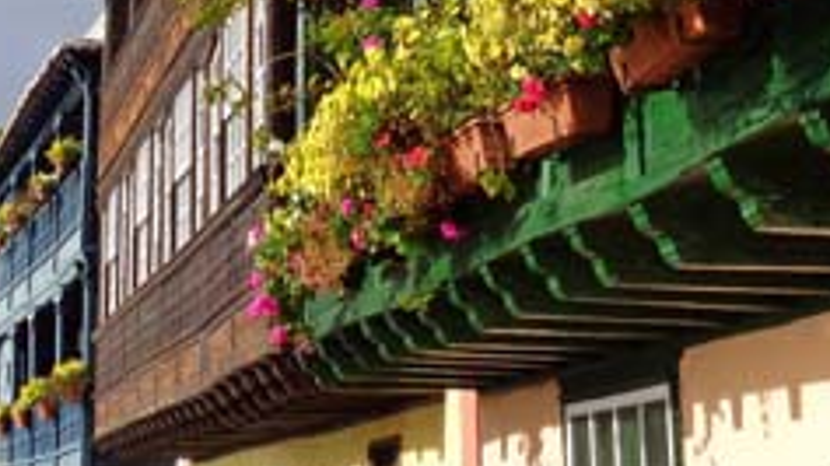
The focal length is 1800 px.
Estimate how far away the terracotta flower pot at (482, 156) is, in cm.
701.6
